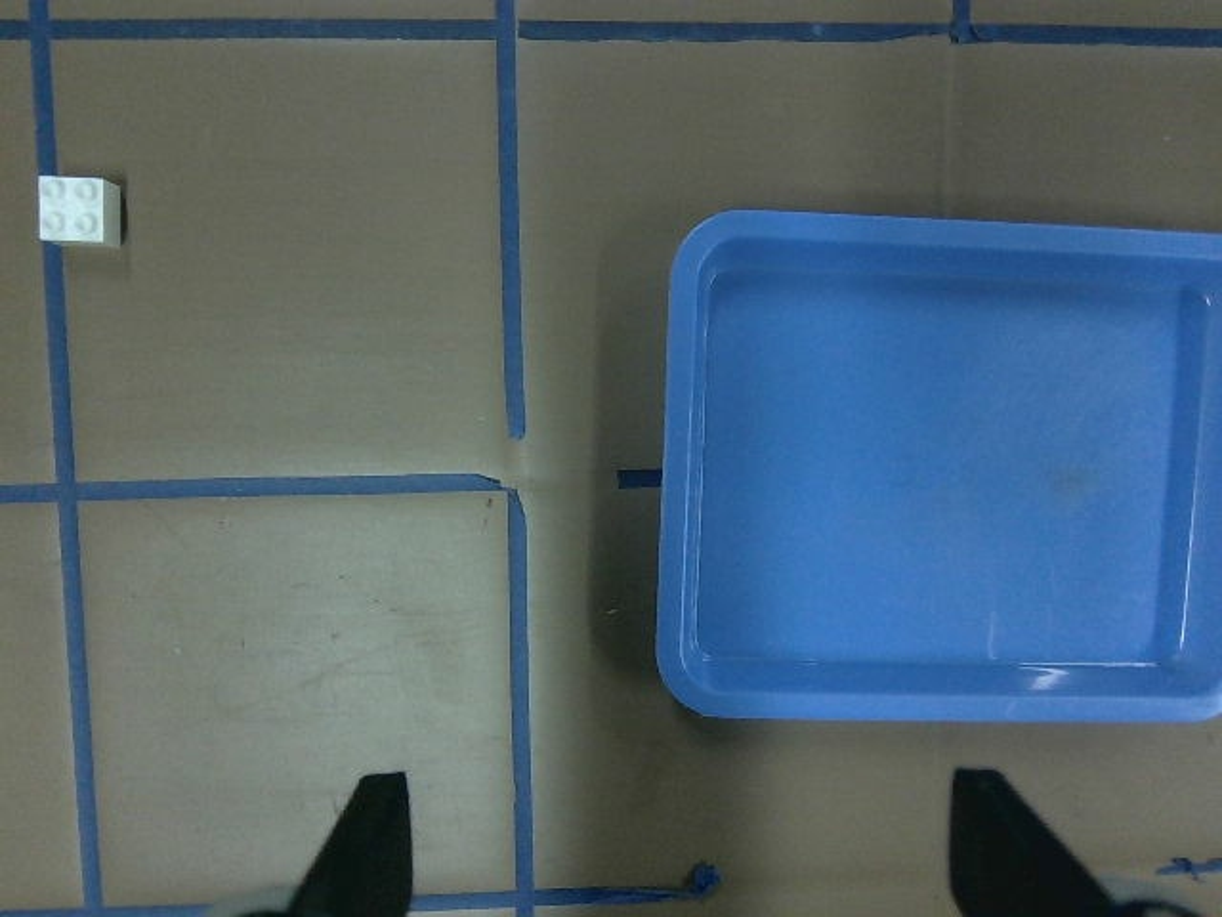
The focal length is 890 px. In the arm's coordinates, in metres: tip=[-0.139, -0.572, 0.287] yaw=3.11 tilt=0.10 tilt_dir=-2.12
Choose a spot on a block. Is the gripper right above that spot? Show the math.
Block: at (79, 209)
Spot straight below the gripper: (617, 559)
Error right in the image ≈ -0.255 m
Error up in the image ≈ 0.178 m
Image right, in the arm's axes = (cos(yaw), sin(yaw)) = (cos(3.11), sin(3.11)) = (-1.000, 0.032)
Image up, in the arm's axes = (-sin(yaw), cos(yaw)) = (-0.032, -1.000)
Move = error right * image right + error up * image up = -0.255 * (-1.000, 0.032) + 0.178 * (-0.032, -1.000) = (0.249, -0.186) m
Goal = tip + move = (-0.139, -0.572) + (0.249, -0.186) = (0.110, -0.758) m
Distance to move = sqrt(0.249^2 + (-0.186)^2) = 0.311 m
Lined up (within 0.02 m)? 0.311 >= 0.02, so no
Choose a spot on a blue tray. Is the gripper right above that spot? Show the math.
Blue tray: at (944, 469)
Spot straight below the gripper: (617, 559)
Error right in the image ≈ 0.170 m
Error up in the image ≈ 0.043 m
Image right, in the arm's axes = (cos(yaw), sin(yaw)) = (cos(3.11), sin(3.11)) = (-1.000, 0.032)
Image up, in the arm's axes = (-sin(yaw), cos(yaw)) = (-0.032, -1.000)
Move = error right * image right + error up * image up = 0.170 * (-1.000, 0.032) + 0.043 * (-0.032, -1.000) = (-0.171, -0.038) m
Goal = tip + move = (-0.139, -0.572) + (-0.171, -0.038) = (-0.310, -0.610) m
Distance to move = sqrt((-0.171)^2 + (-0.038)^2) = 0.175 m
Lined up (within 0.02 m)? 0.175 >= 0.02, so no
